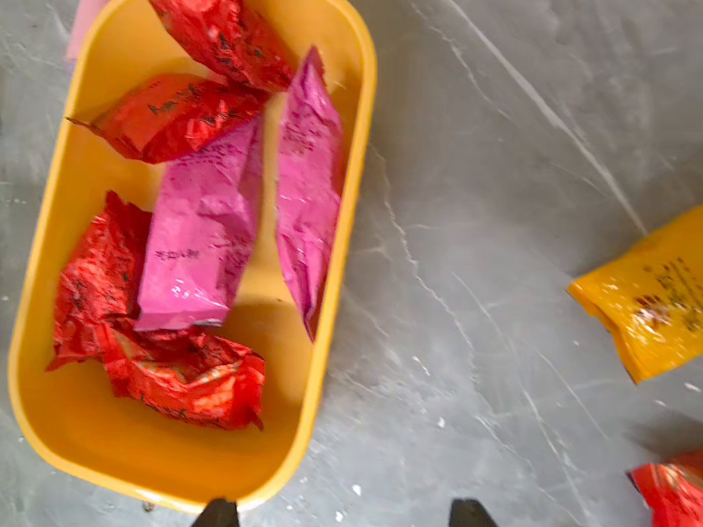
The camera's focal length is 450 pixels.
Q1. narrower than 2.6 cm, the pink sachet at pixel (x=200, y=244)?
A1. no

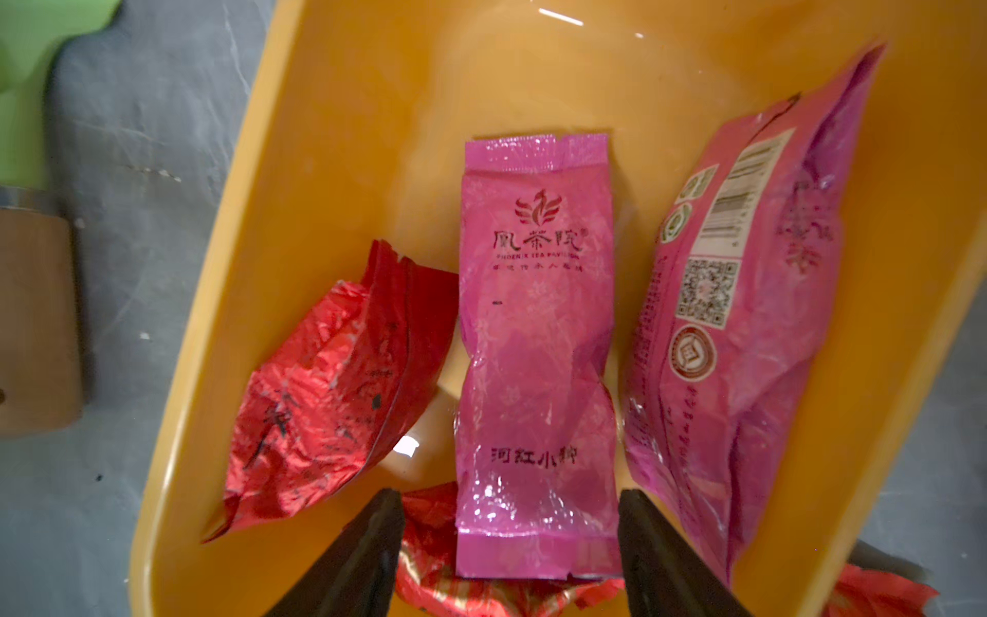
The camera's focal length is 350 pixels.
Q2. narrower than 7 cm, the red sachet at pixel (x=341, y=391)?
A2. yes

